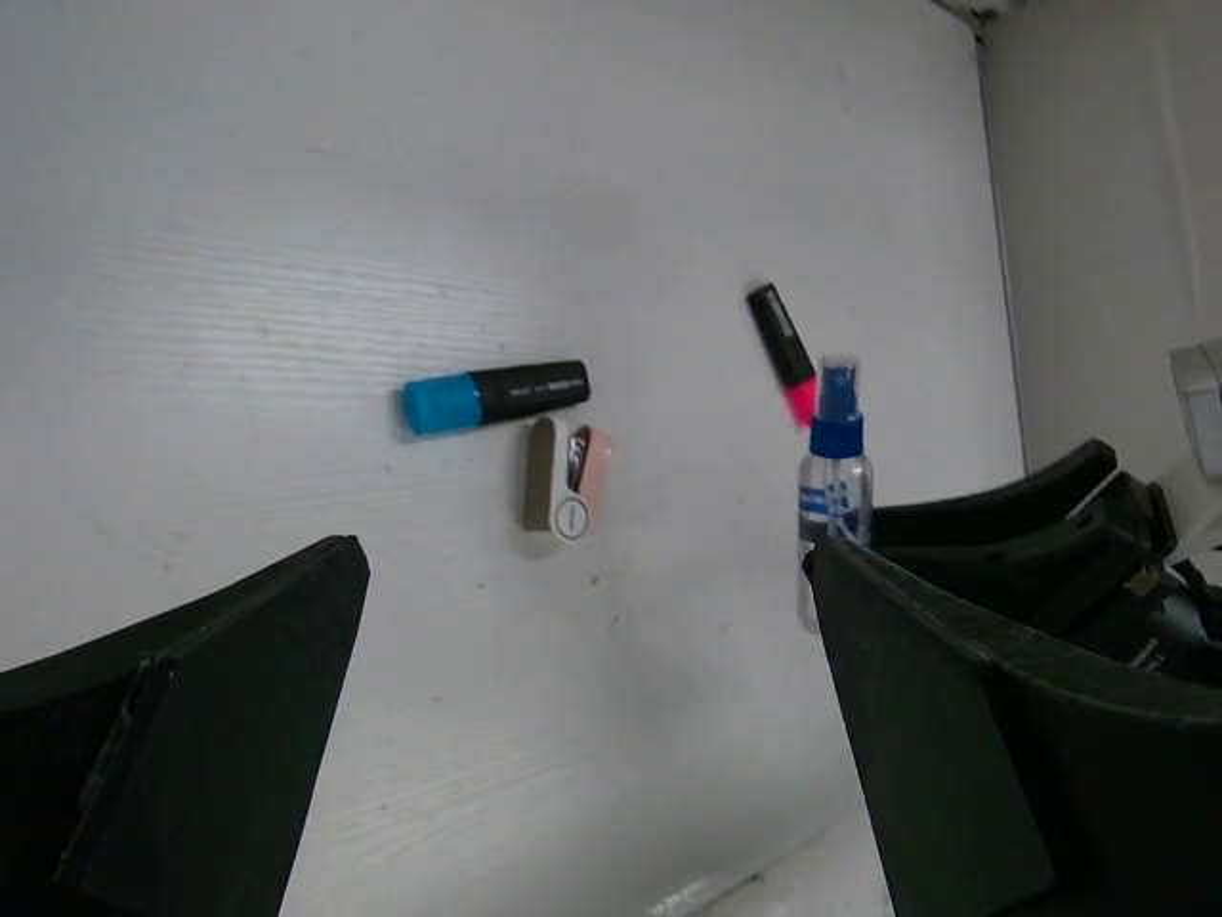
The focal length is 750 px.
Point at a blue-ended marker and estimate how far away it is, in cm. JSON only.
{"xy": [485, 396], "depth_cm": 36.1}
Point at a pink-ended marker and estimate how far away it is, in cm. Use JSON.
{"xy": [791, 362], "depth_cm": 51.8}
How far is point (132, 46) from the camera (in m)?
0.292
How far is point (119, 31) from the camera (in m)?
0.290
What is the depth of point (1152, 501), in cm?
27.8
